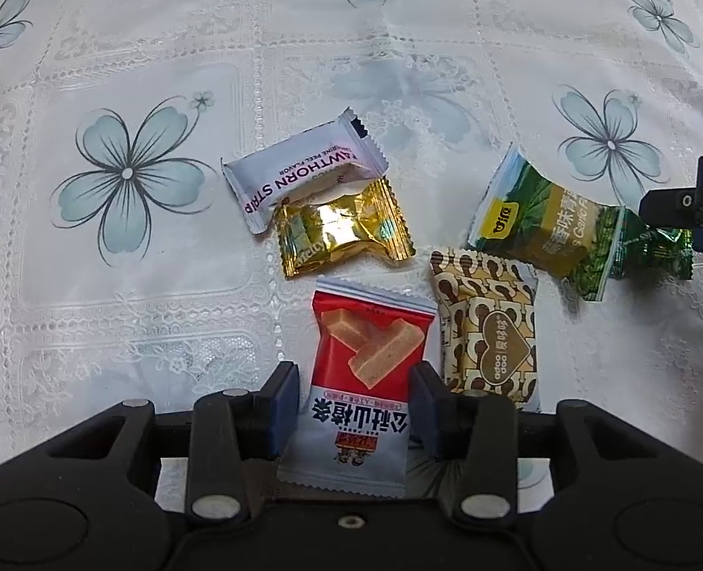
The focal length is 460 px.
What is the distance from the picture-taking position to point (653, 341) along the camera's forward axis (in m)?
0.193

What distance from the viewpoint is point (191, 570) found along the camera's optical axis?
4.8 centimetres

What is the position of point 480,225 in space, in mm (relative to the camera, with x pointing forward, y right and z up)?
(184, 54, 25)

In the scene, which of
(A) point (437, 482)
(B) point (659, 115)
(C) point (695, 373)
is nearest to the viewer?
(A) point (437, 482)

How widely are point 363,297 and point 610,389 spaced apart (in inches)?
4.90

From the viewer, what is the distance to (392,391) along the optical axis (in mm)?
167

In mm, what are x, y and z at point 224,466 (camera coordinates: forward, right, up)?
(74, -22, -32)

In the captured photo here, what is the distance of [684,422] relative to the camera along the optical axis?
0.185m

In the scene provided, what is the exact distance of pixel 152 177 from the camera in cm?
18.6

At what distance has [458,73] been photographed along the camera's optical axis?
8.52 inches

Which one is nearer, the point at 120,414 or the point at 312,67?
the point at 120,414

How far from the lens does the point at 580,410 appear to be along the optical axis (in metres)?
0.093

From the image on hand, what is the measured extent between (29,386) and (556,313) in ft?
0.771

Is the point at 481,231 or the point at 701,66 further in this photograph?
the point at 701,66

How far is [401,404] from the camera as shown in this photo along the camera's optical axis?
16.7 cm

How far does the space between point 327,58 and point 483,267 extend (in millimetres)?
129

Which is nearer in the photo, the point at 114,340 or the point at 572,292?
the point at 114,340

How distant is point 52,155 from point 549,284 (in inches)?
9.64

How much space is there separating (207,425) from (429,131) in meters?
0.168

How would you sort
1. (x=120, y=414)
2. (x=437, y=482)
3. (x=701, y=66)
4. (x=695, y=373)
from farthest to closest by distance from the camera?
(x=701, y=66) → (x=695, y=373) → (x=437, y=482) → (x=120, y=414)

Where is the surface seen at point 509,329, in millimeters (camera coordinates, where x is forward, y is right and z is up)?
(165, 59, -17)

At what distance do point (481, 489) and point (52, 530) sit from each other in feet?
0.217

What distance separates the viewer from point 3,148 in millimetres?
180
